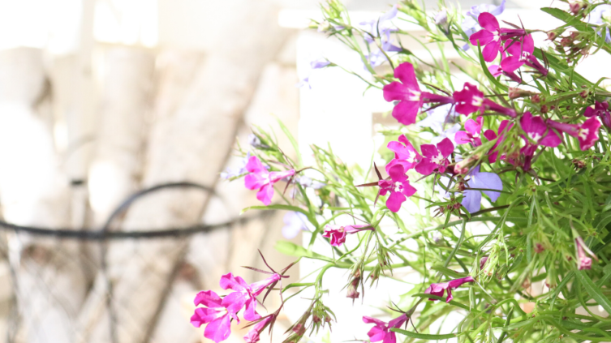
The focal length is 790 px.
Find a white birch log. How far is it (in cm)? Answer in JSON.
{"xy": [168, 210], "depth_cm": 85.9}
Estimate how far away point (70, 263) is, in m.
0.919
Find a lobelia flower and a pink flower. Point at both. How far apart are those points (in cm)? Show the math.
Lobelia flower: at (580, 131), depth ≈ 21.5 cm
Pink flower: at (408, 94), depth ≈ 23.6 cm
Offset across the image ≈ 4.6 cm
Depth offset = 23.6 - 21.5 = 2.1 cm
Total distance = √(offset across the image² + depth offset²) = √(4.6² + 2.1²) = 5.1 cm
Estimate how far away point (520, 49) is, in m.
0.244
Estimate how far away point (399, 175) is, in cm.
24.4
